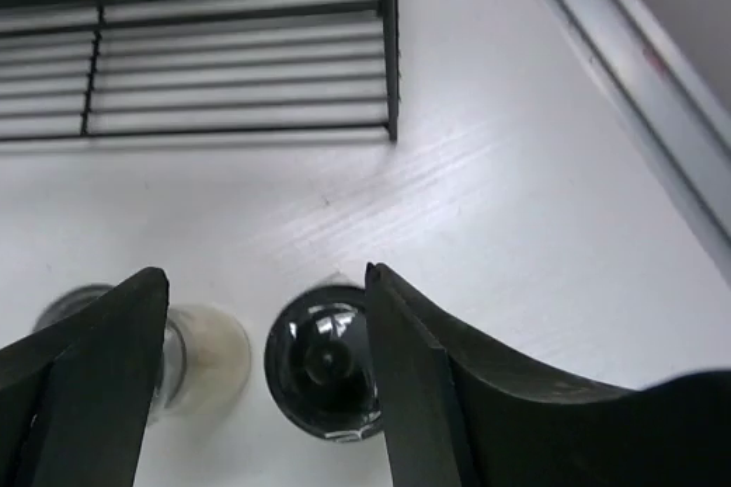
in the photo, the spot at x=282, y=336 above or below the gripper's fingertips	below
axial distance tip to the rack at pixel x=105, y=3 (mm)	303
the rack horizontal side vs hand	left
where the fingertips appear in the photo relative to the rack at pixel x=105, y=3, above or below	below
